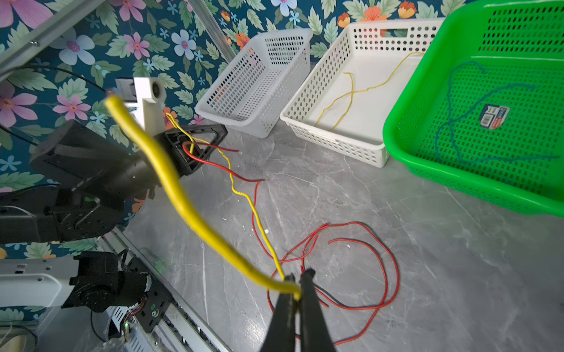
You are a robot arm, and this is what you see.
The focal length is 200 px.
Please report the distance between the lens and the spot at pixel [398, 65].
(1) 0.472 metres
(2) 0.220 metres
1
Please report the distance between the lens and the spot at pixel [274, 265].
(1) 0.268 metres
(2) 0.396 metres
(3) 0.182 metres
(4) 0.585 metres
2
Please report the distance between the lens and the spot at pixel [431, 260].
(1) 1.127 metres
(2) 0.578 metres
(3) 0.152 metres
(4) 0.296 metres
4
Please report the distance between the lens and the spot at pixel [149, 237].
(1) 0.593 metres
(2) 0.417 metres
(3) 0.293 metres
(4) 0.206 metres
1
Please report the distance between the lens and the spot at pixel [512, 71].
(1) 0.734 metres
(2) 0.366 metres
2
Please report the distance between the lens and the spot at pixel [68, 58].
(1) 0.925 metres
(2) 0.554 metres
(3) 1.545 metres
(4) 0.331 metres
2
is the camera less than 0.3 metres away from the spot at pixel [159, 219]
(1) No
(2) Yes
1
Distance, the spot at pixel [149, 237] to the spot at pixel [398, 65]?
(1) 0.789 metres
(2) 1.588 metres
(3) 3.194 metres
1
